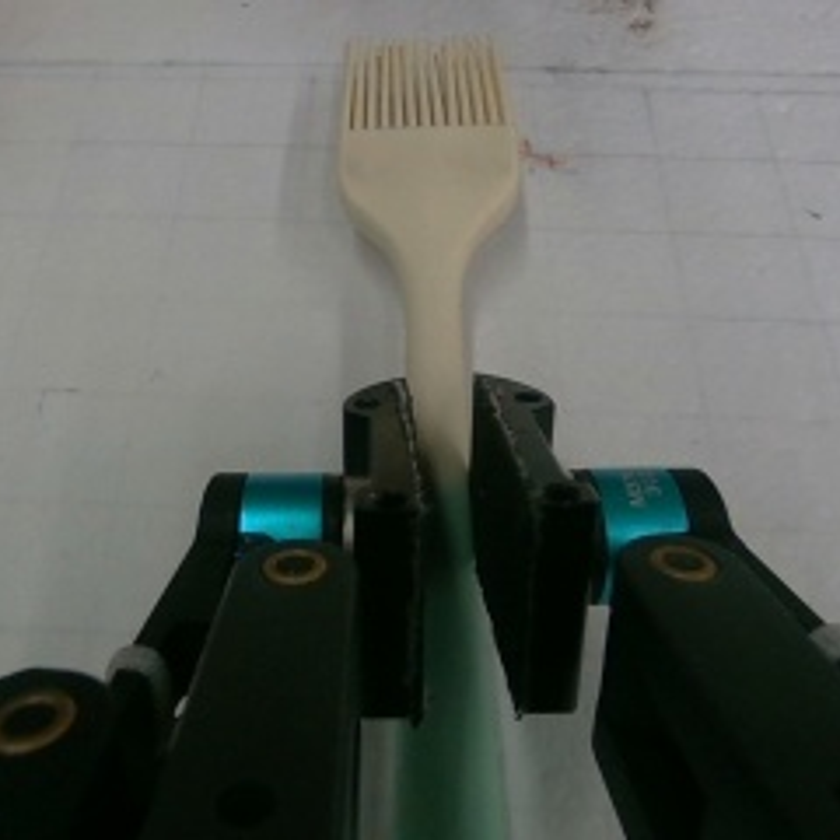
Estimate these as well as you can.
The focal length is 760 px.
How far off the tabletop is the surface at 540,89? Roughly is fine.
0.00 m

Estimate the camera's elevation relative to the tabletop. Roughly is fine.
0.11 m

